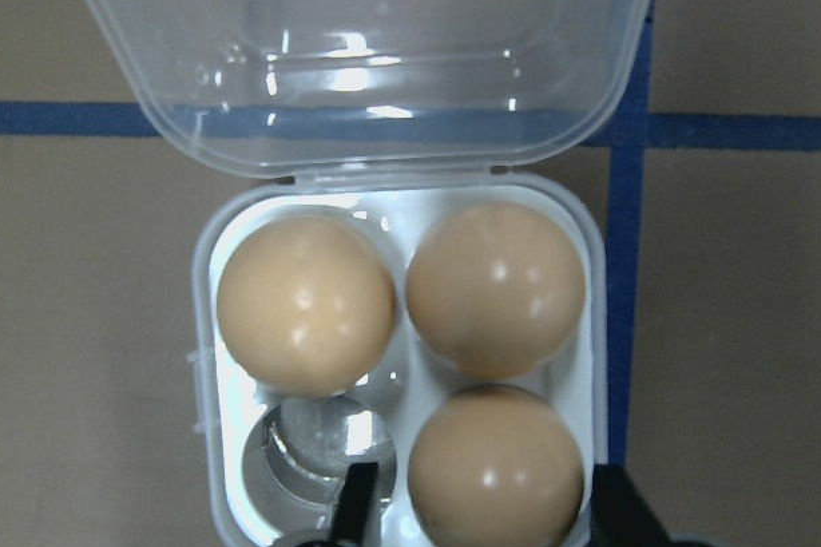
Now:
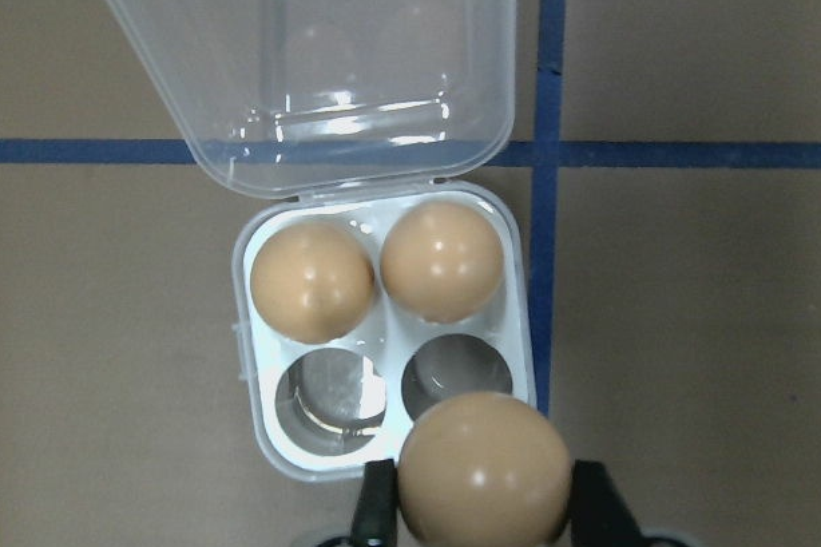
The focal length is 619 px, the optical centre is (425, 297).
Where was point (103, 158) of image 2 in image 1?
[26, 129]
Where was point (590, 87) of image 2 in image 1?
[695, 42]
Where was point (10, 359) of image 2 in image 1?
out of view
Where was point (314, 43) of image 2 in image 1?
out of view
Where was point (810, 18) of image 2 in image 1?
out of view
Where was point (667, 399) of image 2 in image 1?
[778, 456]
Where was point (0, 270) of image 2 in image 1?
out of view
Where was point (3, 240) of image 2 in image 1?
out of view
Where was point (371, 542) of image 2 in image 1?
on the gripper
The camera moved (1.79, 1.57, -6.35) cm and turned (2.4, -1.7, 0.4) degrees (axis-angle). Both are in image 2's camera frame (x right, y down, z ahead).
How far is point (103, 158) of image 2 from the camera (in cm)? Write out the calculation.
In image 1: (26, 129)
Lens distortion: small
Corrected for the turn = (26, 129) rotated by (-2.4, 1.7, -0.4) degrees = (54, 162)
Parallax in x = 54 - 103 = -49 px
Pixels from centre = 54 - 425 = -371 px
Depth = (focal length * move right - pixels from centre * move ahead) / parallax = (619 * 1.79 - (-371) * (-6.35)) / (-49) = (1108.01 - 2355.85) / (-49) = -1247.84 / (-49) = 25.5 cm
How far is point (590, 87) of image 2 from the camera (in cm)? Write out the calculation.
In image 1: (695, 42)
Lens distortion: small
Corrected for the turn = (695, 42) rotated by (-2.4, 1.7, -0.4) degrees = (711, 67)
Parallax in x = 711 - 590 = 121 px
Pixels from centre = 711 - 425 = 286 px
Depth = (focal length * move right - pixels from centre * move ahead) / parallax = (619 * 1.79 - 286 * (-6.35)) / 121 = (1108.01 - (-1816.1)) / 121 = 2924.11 / 121 = 24.2 cm
